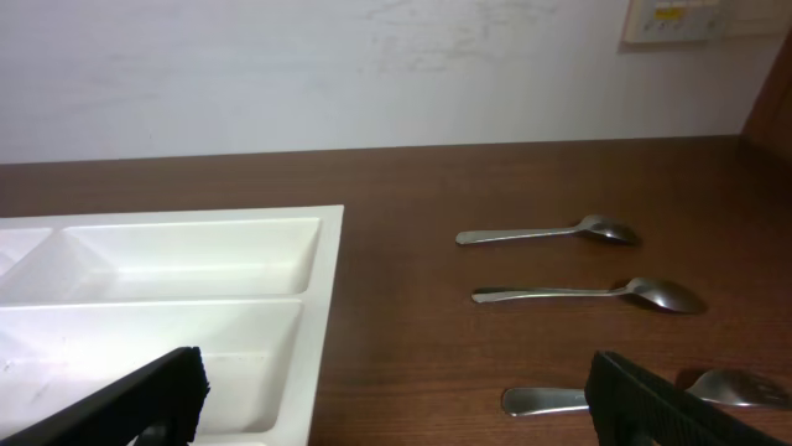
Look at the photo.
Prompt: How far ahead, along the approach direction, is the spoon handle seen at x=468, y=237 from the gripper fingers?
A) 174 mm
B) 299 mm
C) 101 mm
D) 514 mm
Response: B

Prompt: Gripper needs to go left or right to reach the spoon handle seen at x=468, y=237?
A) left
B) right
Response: B

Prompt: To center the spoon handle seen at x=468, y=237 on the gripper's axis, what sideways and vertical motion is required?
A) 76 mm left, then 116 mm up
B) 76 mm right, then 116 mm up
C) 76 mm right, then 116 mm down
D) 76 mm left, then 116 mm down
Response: C

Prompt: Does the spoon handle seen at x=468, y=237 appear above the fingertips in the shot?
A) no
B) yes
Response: B

